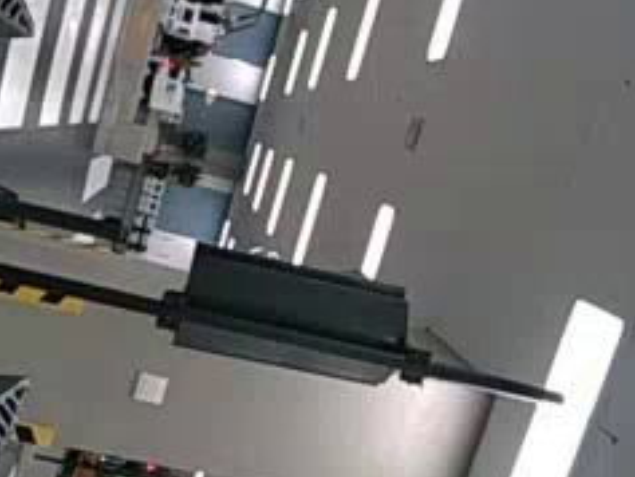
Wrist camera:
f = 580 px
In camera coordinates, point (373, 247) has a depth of 467.6 cm.
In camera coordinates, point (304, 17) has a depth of 972.4 cm.
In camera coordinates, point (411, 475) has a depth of 282.5 cm.
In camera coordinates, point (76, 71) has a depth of 450.2 cm.
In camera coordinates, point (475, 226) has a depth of 334.7 cm.
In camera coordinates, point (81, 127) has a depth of 536.8 cm.
